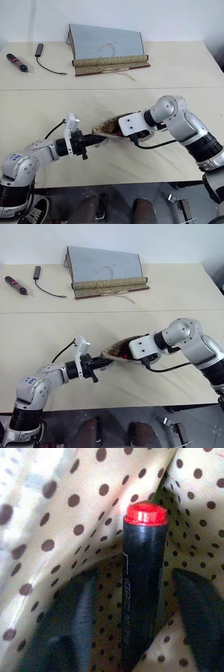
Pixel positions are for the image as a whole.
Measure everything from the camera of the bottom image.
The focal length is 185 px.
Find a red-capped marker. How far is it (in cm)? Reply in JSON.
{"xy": [141, 583], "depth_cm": 9.4}
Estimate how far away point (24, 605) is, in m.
0.065
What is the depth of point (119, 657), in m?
0.127
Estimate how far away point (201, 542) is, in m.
0.107
